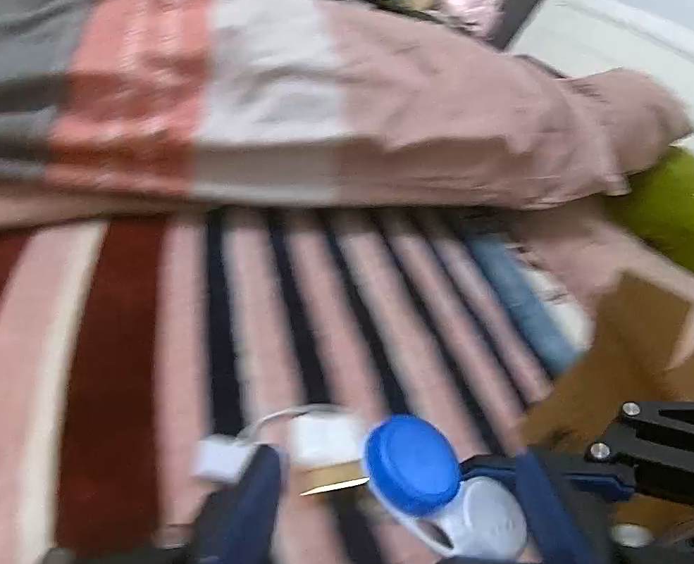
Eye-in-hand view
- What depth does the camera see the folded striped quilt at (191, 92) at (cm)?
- 41.3 centimeters or so.
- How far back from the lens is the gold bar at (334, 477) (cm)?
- Maybe 25.3 centimeters.
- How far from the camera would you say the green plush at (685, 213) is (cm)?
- It's about 59.2 centimeters away.
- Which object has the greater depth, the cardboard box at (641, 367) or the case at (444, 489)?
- The cardboard box is the farther one.
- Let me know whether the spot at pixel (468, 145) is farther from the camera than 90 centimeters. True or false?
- False
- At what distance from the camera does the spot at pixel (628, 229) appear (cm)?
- Roughly 69.4 centimeters.
